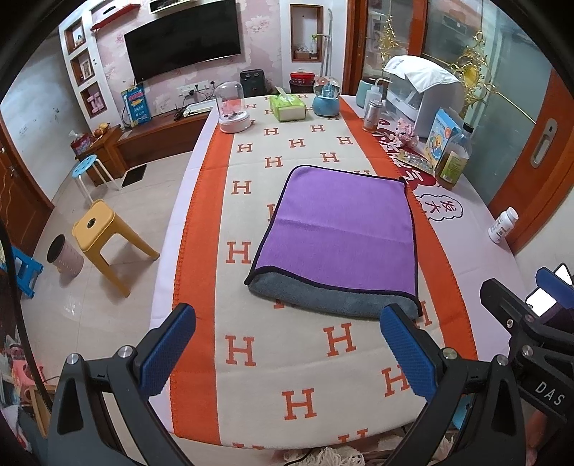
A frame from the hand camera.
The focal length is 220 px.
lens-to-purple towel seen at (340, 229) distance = 40.9 cm
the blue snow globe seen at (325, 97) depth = 64.3 cm
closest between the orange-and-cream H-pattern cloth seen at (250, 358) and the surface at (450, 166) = the orange-and-cream H-pattern cloth seen at (250, 358)
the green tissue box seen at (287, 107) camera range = 62.9 cm
